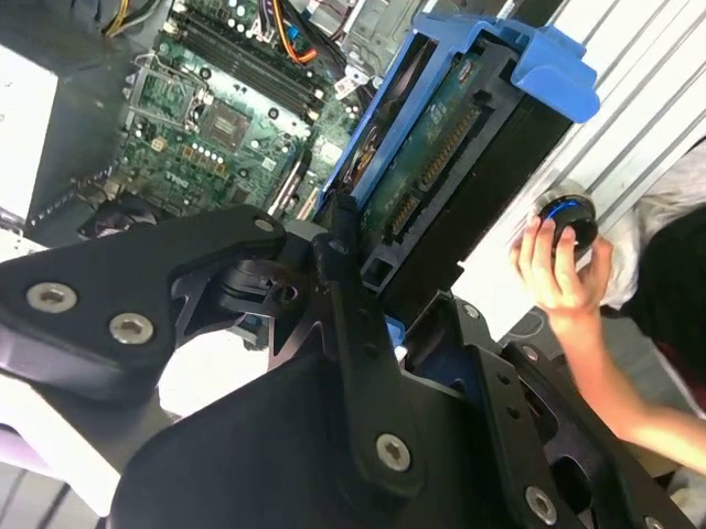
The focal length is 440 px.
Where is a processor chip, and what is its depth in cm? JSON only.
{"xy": [226, 126], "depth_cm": 45.2}
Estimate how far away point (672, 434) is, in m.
0.640
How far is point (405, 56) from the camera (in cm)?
17.5
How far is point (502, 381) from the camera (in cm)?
9.4
